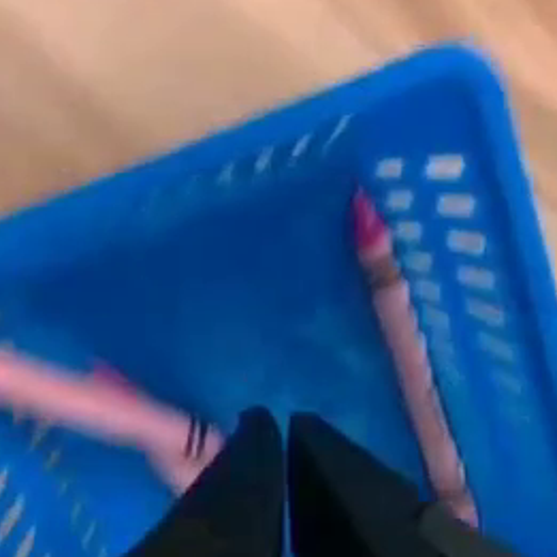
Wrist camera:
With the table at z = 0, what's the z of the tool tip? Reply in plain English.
The fingertips are 6.3 cm off the table.
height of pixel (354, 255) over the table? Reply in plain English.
Measured up from the table, pixel (354, 255) is at 0.0 cm.
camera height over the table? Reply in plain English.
The lens's height over the table is 16.4 cm.
